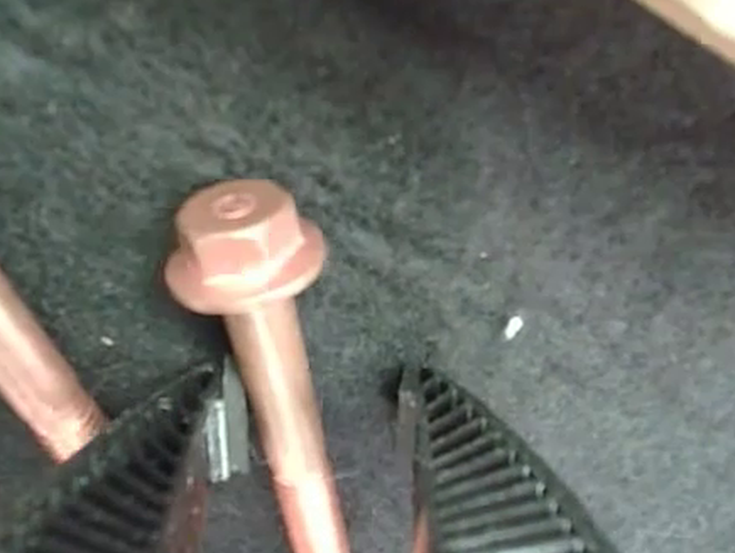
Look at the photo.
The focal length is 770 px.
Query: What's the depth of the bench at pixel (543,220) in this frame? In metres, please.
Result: Its depth is about 0.117 metres.
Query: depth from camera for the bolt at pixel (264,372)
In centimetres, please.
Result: It's about 11.7 centimetres away.
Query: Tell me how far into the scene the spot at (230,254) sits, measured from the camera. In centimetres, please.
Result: It's roughly 10.1 centimetres from the lens.
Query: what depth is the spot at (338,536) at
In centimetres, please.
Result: Looks like 14.5 centimetres.
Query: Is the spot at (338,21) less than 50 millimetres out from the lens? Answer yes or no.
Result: no
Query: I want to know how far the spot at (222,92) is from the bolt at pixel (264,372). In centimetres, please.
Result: Roughly 4.2 centimetres.
